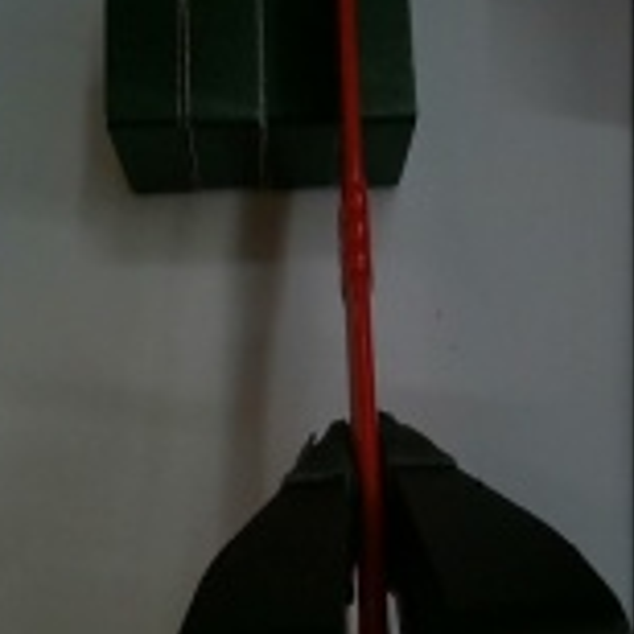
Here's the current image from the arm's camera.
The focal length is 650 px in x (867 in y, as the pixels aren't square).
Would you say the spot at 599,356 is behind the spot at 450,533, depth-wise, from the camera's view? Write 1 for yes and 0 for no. 1
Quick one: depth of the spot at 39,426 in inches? roughly 8.2 in
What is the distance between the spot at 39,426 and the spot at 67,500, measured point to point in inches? roughly 0.8 in
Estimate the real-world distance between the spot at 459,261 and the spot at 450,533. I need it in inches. roughly 5.9 in
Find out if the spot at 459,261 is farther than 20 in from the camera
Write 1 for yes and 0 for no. 0
